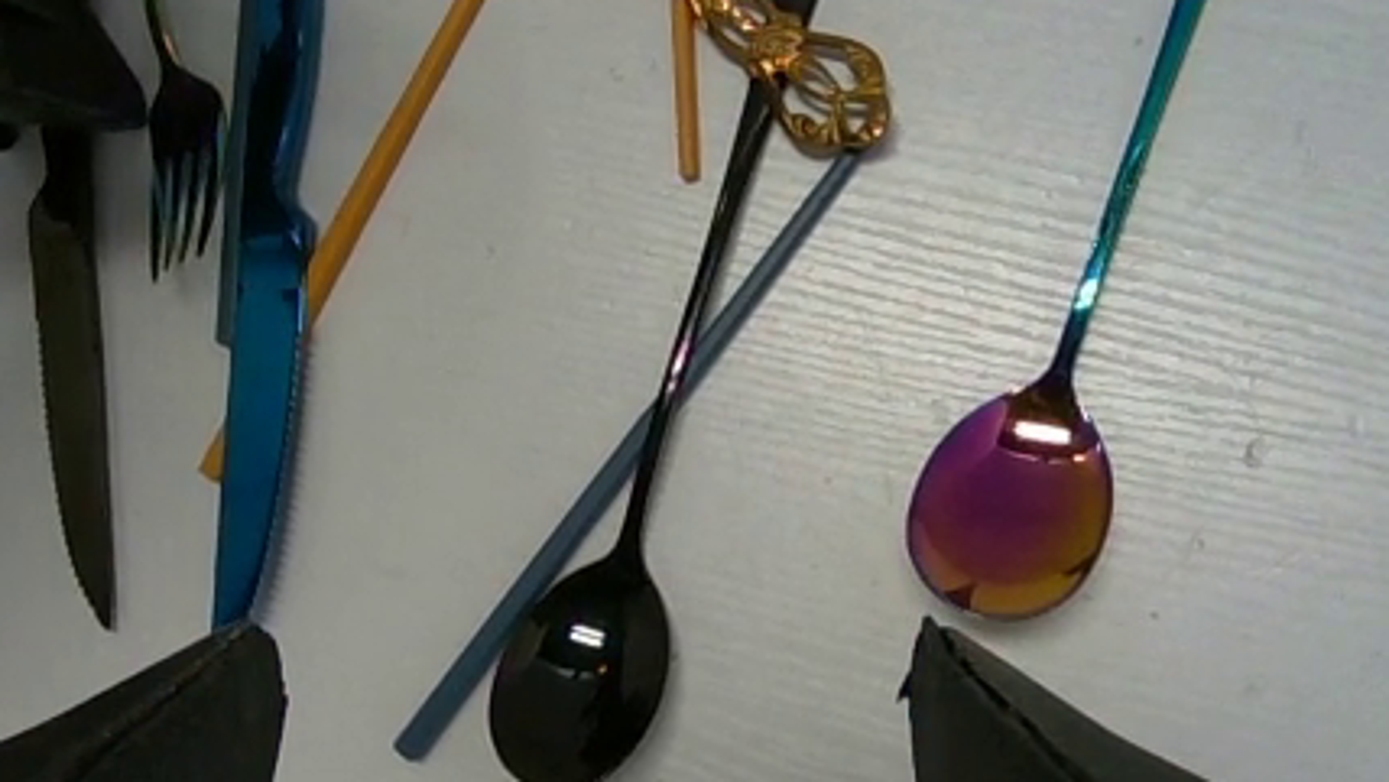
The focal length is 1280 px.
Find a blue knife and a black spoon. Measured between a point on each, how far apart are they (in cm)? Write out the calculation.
Blue knife: pixel (280, 27), depth ≈ 33.1 cm
Black spoon: pixel (576, 692), depth ≈ 27.9 cm
Difference across the image ≈ 18.5 cm
Depth difference = 33.1 − 27.9 = 5.2 cm
Distance = √(difference across the image² + depth difference²) = √(18.5² + 5.2²) = 19.2 cm
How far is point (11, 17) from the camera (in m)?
0.29
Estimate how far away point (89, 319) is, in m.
0.34
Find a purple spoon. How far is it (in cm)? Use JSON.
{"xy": [1010, 514], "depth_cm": 25.3}
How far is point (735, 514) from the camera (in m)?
0.29
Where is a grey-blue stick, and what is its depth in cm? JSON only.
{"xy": [614, 478], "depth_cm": 30.0}
